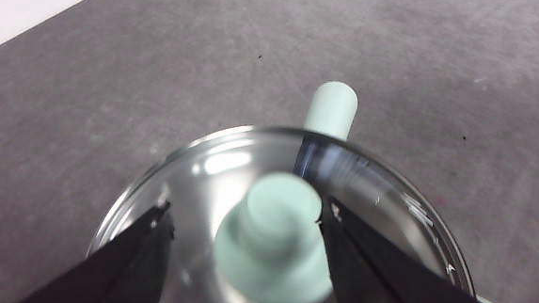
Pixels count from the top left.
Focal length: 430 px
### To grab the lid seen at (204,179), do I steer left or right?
left

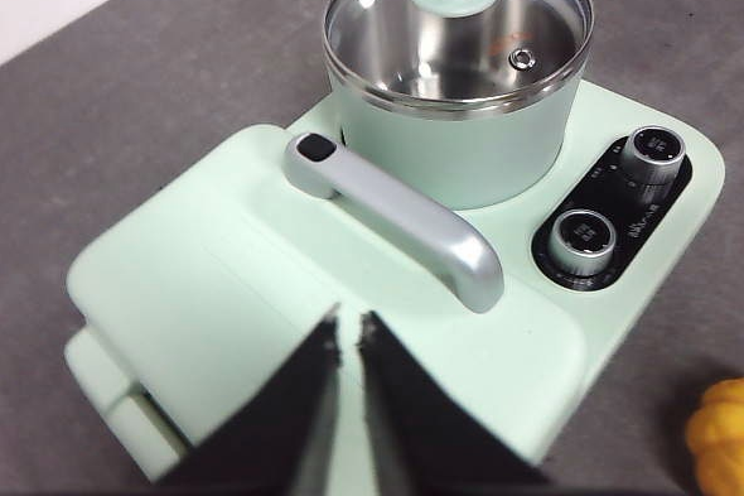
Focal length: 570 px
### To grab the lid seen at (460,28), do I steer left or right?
right

